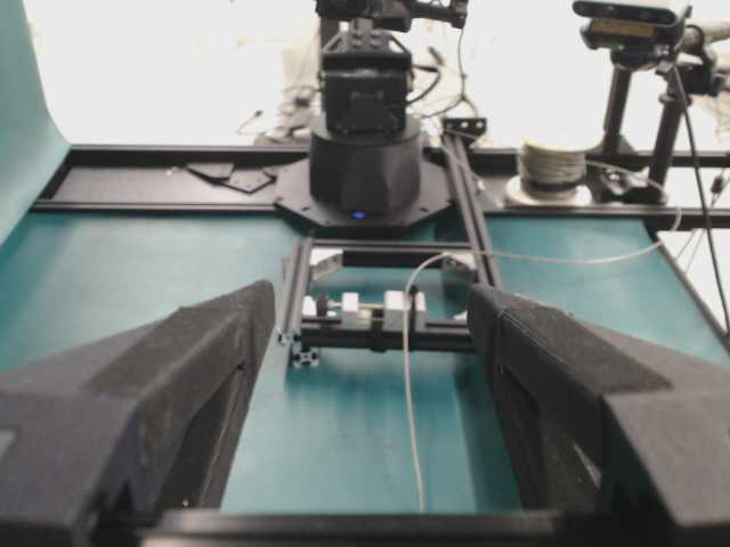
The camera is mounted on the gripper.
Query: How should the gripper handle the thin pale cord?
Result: Pinch it gently and avoid snagging it.
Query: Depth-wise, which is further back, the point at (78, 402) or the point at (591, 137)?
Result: the point at (591, 137)
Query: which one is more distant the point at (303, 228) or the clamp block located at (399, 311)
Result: the point at (303, 228)
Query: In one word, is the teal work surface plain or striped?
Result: Plain
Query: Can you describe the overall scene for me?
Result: A robot workspace with a teal surface is bordered by dark metal rails, and a black robot arm base stands at the far side. A pale cord runs from a spool on the right and hangs down across the middle, in front of a small frame holding light-coloured blocks. Two dark gripper fingers fill the lower left and right of the view.
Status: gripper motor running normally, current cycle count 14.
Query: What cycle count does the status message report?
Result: 14 cycles
